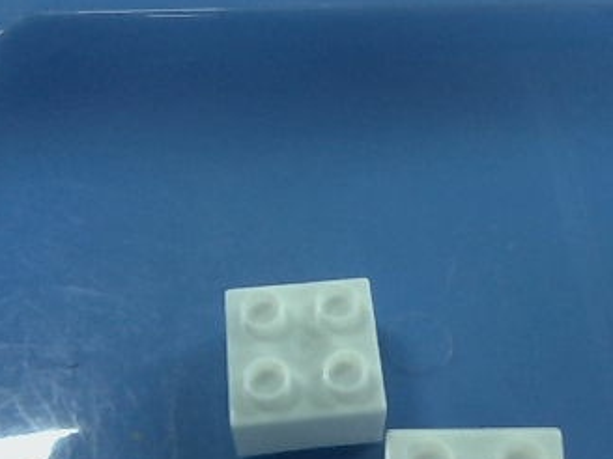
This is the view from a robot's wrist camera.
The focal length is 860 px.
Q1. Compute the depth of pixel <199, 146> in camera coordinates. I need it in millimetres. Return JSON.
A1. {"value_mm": 240}

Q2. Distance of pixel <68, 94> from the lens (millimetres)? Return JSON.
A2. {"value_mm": 251}

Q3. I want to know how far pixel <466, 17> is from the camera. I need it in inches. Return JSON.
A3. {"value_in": 10.5}

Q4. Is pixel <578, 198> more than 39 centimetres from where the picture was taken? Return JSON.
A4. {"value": false}

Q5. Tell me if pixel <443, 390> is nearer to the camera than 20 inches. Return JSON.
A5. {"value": true}

